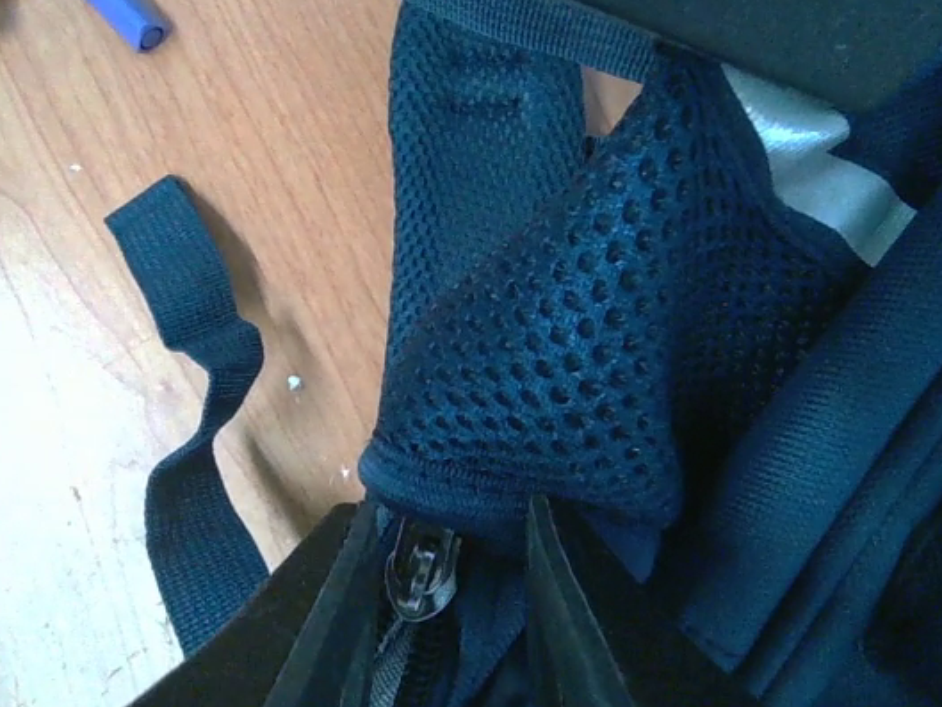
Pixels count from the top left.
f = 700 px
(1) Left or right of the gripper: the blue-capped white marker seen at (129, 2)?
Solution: Left
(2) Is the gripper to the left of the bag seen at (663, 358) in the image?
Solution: Yes
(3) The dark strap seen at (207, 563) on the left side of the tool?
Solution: Yes
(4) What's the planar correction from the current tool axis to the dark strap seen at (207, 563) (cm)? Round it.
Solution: 6 centimeters left, 6 centimeters down
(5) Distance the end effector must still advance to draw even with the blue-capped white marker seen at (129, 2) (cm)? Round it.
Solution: Around 15 centimeters
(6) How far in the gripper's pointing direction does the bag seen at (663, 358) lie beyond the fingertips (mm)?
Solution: Around 7 millimeters
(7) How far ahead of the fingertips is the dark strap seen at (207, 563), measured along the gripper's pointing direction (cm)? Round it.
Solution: Around 5 centimeters
